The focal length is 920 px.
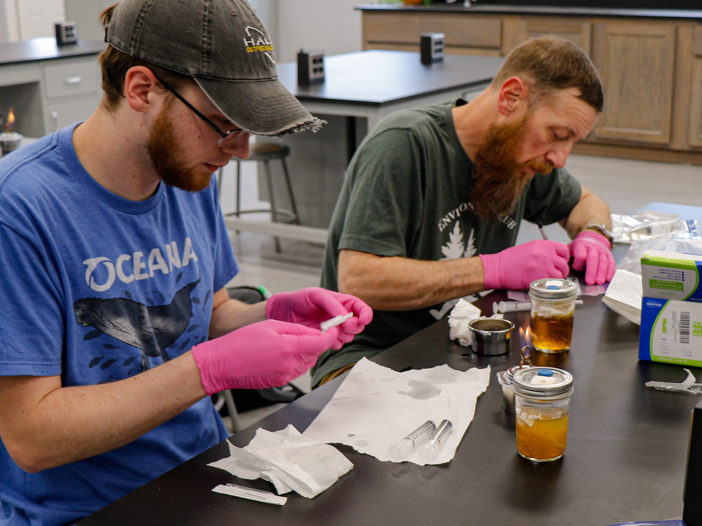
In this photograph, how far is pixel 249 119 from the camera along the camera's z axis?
1.19 meters

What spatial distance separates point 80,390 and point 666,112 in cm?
554

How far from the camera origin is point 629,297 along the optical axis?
1.48 metres

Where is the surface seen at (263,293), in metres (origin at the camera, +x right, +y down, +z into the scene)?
(-0.23, 0.08, 2.47)

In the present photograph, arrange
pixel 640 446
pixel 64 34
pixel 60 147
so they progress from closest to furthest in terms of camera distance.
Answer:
pixel 640 446 < pixel 60 147 < pixel 64 34

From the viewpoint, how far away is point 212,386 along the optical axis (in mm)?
1172

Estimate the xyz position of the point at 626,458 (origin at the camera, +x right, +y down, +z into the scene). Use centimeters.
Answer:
(32, 23, 103)

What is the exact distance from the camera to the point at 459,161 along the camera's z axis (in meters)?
1.82

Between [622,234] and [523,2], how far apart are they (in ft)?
17.9

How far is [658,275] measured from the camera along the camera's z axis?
4.16 ft

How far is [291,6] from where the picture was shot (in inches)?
334

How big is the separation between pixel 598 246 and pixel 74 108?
416cm

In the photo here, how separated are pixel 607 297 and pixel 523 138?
16.0 inches

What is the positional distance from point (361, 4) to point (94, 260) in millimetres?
7171

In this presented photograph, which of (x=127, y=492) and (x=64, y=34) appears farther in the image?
(x=64, y=34)

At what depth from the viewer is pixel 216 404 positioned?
2.51 meters

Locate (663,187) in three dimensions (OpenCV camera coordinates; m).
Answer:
(1.88, -0.46, 5.42)

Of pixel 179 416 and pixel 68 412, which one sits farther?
pixel 179 416

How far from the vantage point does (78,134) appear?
4.15 ft

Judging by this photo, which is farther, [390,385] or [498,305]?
[498,305]

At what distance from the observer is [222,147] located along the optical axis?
124 cm

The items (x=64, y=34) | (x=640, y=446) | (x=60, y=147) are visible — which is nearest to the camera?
(x=640, y=446)

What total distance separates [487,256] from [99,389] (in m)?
0.78
